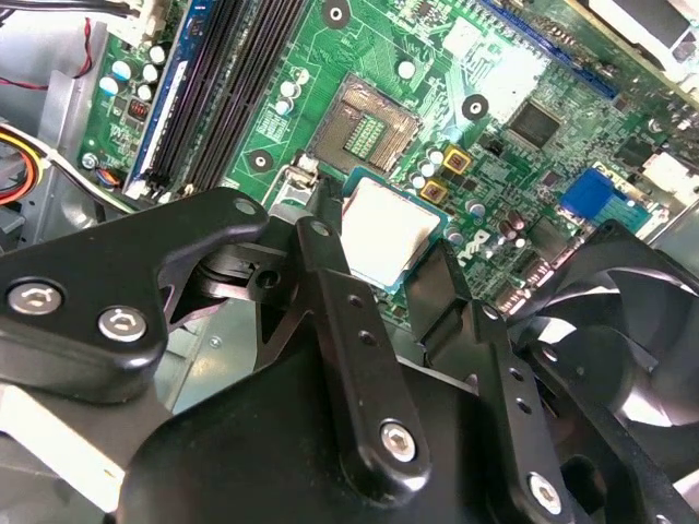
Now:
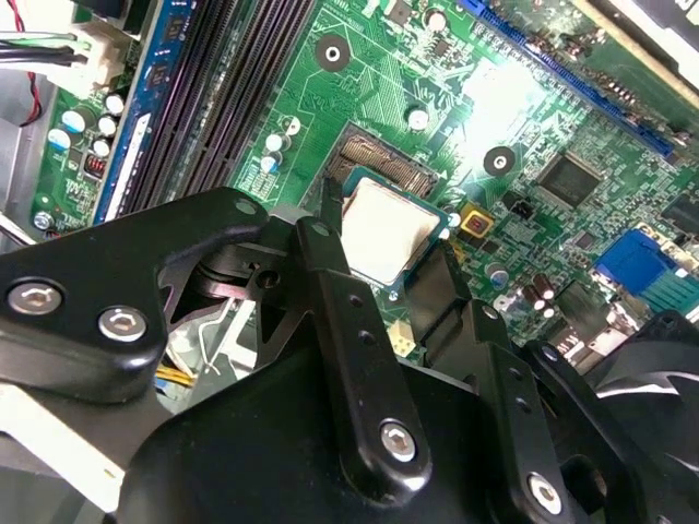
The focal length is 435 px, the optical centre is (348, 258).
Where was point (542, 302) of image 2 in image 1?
[514, 233]
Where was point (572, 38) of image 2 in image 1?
out of view
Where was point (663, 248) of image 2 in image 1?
[617, 185]
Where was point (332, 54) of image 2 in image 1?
[335, 14]
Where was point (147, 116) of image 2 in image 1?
[185, 63]
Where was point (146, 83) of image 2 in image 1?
[187, 32]
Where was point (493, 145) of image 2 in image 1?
[469, 93]
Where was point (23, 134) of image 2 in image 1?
[75, 86]
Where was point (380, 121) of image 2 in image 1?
[375, 72]
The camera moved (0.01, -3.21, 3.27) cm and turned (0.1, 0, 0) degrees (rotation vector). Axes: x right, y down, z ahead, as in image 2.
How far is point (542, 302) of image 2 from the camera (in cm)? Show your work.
In image 1: (514, 233)
Lens distortion: small
Corrected for the turn = (514, 233) rotated by (-0.1, 0, 0) degrees = (514, 234)
Shift in y = 234 - 302 = -68 px
Pixels from centre = 234 - 258 = -24 px
Depth = (focal length * move down - pixels from centre * move ahead) / shift = (435 * (-3.21) - (-24) * 3.27) / (-68) = (-1396.35 - (-78.48)) / (-68) = -1317.87 / (-68) = 19.4 cm
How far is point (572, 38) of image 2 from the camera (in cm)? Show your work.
In image 1: out of view, so can't triangulate
Depth by eye: about 10.0 cm
